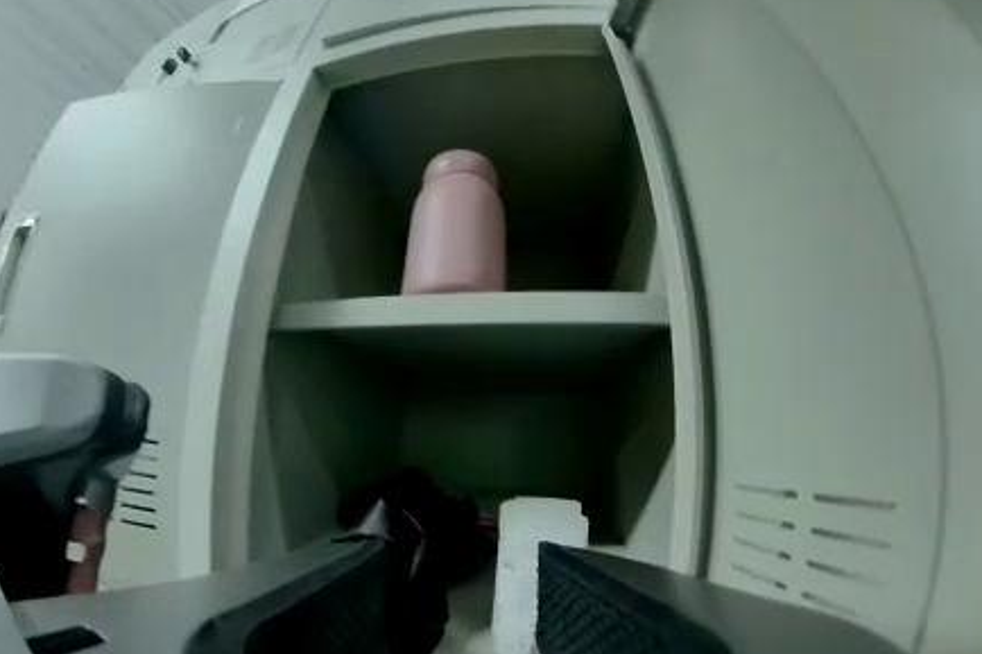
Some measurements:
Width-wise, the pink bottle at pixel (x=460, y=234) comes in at 3 in.
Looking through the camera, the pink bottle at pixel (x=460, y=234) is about 9 in away.
